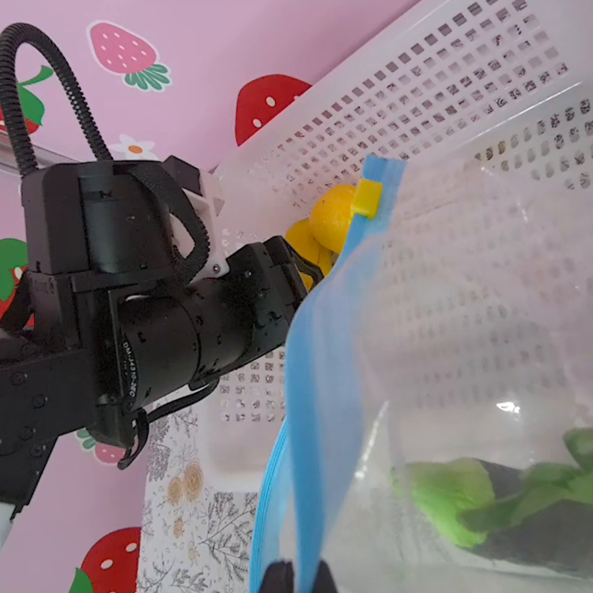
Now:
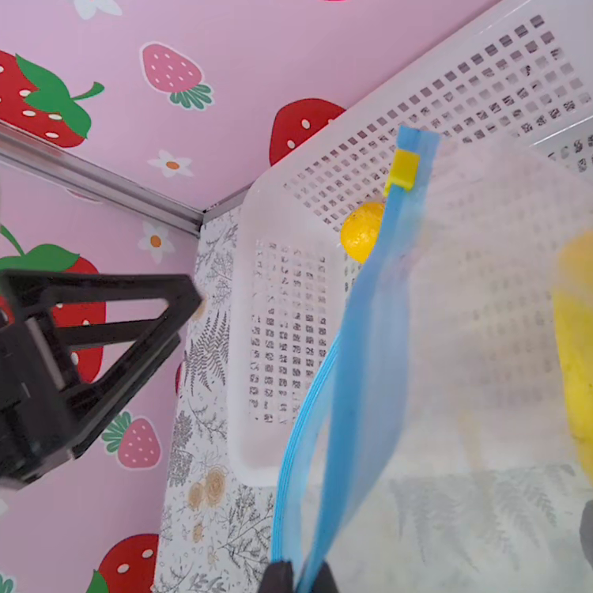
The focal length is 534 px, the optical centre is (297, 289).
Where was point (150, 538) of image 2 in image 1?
[132, 532]
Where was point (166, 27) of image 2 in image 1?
[112, 4]
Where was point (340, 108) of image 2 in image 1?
[305, 84]
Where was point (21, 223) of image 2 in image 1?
out of view
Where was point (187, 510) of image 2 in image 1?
[167, 505]
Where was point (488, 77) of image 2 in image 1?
[457, 49]
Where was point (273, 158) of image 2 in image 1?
[240, 138]
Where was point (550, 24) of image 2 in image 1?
out of view
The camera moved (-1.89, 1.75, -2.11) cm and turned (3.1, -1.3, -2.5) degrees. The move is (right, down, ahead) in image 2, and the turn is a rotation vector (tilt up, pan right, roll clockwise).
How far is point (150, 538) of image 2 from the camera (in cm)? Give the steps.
Same point in image 1: (132, 532)
Lens distortion: small, but non-square pixels can throw off triangulation
Depth by eye ≈ 73.3 cm
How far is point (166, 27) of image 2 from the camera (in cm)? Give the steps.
Same point in image 1: (112, 4)
Lens distortion: small, but non-square pixels can throw off triangulation
Depth by eye ≈ 52.1 cm
